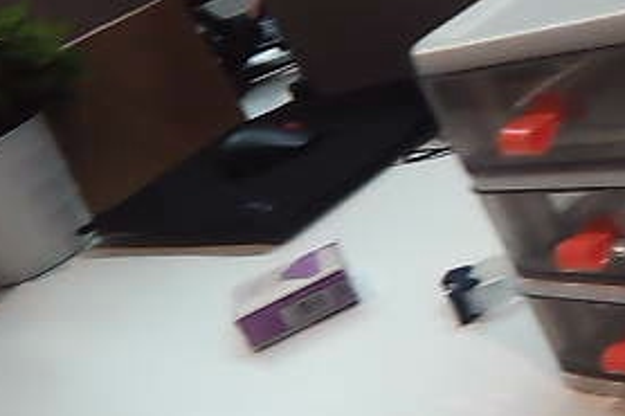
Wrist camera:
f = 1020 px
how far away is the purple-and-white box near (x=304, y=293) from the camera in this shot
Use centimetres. Depth: 63.0 cm.
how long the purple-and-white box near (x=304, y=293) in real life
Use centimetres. It measures roughly 7.4 cm.
